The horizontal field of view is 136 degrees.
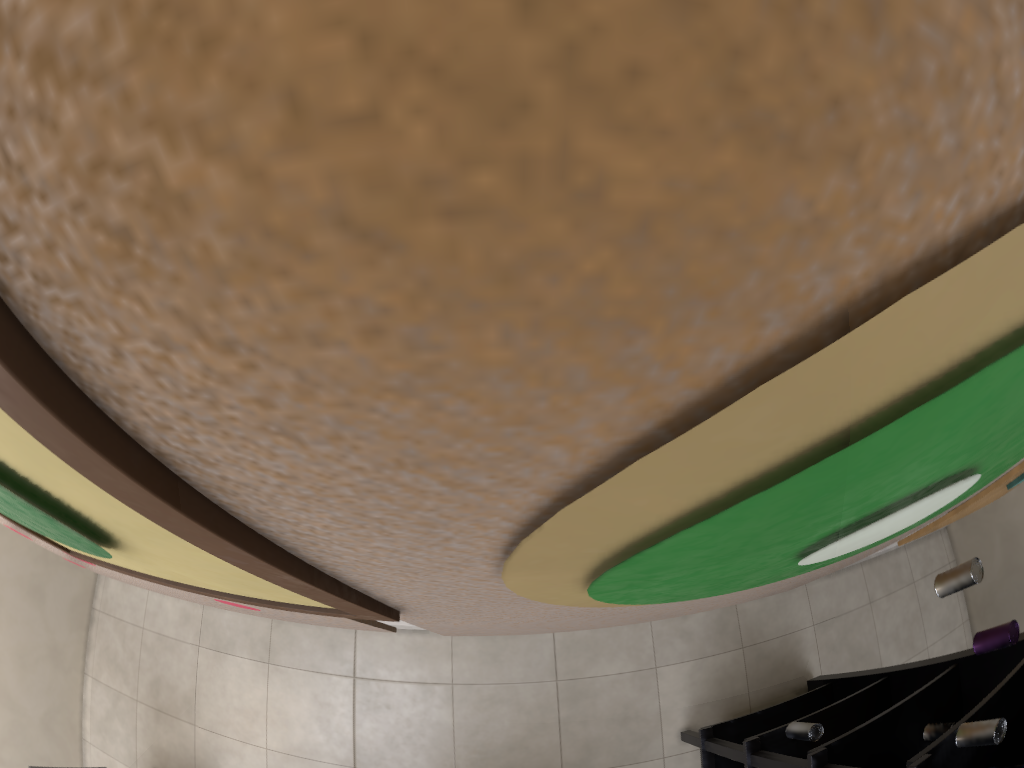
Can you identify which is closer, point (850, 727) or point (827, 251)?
point (827, 251)

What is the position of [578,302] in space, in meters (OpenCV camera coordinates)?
(0.018, -0.022, 0.112)

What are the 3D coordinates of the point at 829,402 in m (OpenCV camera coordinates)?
(0.129, 0.008, 0.143)

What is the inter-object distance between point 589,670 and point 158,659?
8.204 feet

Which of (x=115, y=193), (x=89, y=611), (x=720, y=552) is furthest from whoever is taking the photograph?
(x=89, y=611)

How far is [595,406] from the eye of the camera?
0.153 meters

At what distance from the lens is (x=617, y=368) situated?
0.136 meters

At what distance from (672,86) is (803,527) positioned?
13.66 inches

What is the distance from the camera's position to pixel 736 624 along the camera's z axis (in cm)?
183.2

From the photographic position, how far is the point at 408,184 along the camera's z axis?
0.082 meters

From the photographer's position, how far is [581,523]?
23.4cm

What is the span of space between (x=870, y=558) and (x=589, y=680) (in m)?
1.944

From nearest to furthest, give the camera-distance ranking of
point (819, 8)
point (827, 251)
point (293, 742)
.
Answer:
point (819, 8) → point (827, 251) → point (293, 742)

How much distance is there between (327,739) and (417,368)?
2.393m

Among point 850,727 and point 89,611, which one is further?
point 89,611

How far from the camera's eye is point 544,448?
0.178 m

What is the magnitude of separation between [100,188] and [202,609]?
279.2 cm

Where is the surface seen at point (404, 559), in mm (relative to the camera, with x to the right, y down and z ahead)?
(-90, 147, 335)

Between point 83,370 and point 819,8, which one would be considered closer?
point 819,8

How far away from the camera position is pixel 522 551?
0.918 ft

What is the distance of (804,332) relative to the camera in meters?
0.123

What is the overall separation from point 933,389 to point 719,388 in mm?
133

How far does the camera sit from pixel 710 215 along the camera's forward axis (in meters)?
0.089
